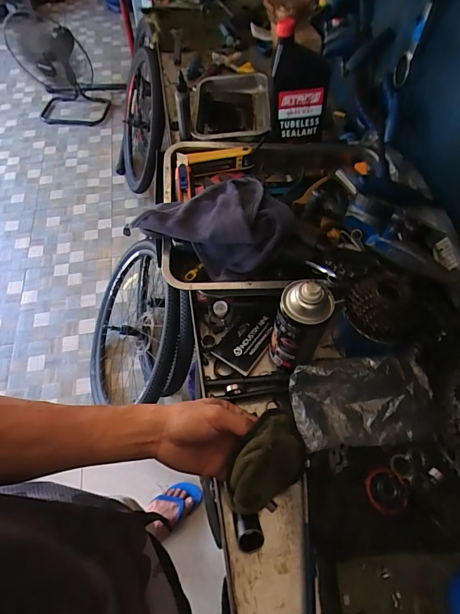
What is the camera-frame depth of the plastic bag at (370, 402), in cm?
49.7
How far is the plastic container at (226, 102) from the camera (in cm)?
89.7
